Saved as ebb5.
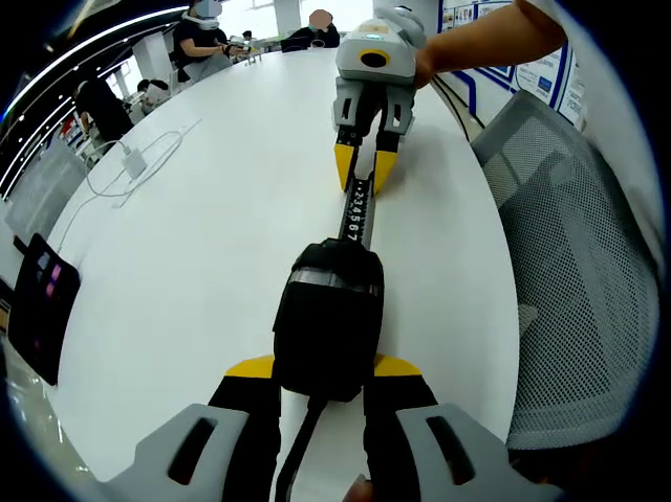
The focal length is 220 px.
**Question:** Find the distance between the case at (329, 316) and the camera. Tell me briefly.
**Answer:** Looks like 7.7 centimetres.

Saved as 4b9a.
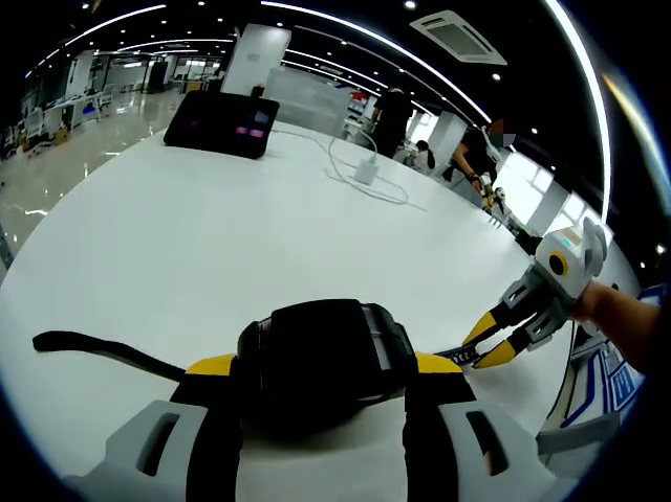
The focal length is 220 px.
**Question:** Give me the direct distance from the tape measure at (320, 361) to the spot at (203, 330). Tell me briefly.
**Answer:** Close to 11.4 centimetres.

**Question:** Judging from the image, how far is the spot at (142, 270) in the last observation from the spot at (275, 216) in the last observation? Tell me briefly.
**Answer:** Just about 17.6 centimetres.

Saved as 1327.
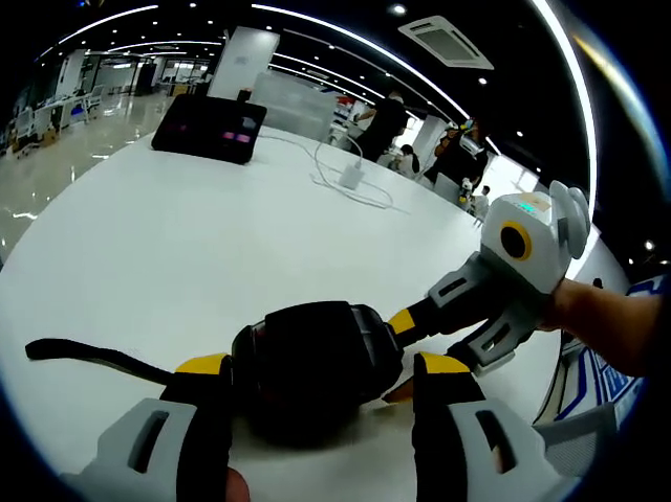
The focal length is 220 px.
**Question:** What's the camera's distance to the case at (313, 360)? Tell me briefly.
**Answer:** Depth: 7.2 centimetres.

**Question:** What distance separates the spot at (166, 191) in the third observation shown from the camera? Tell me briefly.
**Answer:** Looks like 24.0 centimetres.

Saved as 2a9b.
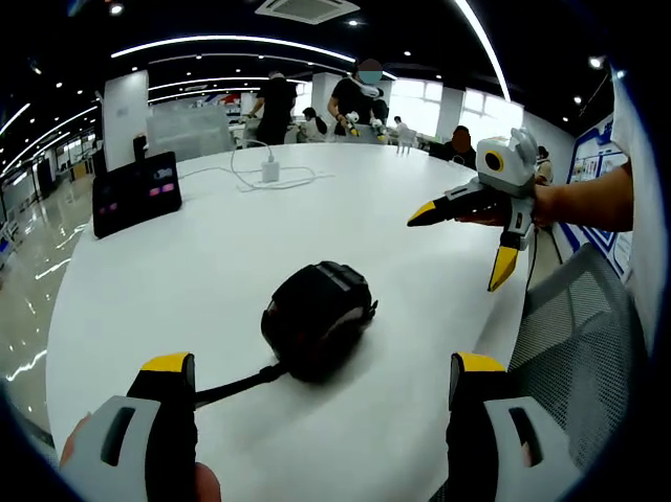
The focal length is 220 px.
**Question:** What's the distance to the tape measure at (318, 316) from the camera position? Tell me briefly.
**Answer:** The tape measure at (318, 316) sits about 12.8 centimetres away.

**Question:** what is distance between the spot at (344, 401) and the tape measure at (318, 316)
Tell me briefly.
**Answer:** ~9.2 centimetres

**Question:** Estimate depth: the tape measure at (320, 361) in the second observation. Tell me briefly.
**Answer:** I'd estimate 7.0 centimetres.

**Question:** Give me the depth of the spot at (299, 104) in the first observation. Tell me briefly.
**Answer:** About 38.8 centimetres from the camera.

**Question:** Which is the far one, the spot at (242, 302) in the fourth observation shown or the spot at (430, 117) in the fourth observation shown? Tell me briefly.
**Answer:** The spot at (430, 117) in the fourth observation shown is the more distant one.

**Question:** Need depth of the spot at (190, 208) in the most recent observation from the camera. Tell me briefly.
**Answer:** I'd estimate 40.8 centimetres.

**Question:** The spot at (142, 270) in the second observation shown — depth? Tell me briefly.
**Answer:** It's about 14.4 centimetres away.

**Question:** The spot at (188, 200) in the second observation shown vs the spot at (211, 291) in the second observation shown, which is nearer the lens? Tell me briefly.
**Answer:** That's the spot at (211, 291) in the second observation shown.

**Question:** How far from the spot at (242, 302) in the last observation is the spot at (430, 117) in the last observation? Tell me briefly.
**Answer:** Best guess: 628.0 centimetres.

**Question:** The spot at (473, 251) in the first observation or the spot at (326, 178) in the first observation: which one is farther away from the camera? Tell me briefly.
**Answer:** The spot at (326, 178) in the first observation, it's more distant.

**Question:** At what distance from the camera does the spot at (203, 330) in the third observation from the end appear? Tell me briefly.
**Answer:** 13.7 centimetres or so.

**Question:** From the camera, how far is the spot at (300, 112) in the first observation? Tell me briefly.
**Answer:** Around 36.1 centimetres.

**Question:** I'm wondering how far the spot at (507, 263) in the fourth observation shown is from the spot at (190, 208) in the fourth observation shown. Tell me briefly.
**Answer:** 54.5 centimetres

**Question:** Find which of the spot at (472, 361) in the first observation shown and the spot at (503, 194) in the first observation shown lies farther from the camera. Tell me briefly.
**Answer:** The spot at (503, 194) in the first observation shown is the more distant one.

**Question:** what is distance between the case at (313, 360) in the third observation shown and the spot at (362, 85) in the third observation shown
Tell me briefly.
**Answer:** I'd say 670.2 centimetres.

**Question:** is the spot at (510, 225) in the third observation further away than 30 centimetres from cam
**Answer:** nope

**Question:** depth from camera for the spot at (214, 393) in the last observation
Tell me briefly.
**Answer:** The camera is 13.5 centimetres from the spot at (214, 393) in the last observation.

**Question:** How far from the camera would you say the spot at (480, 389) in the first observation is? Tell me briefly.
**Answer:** It's about 12.7 centimetres away.

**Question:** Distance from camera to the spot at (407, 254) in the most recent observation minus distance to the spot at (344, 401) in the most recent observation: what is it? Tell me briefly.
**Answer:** Roughly 18.2 centimetres farther from the camera.

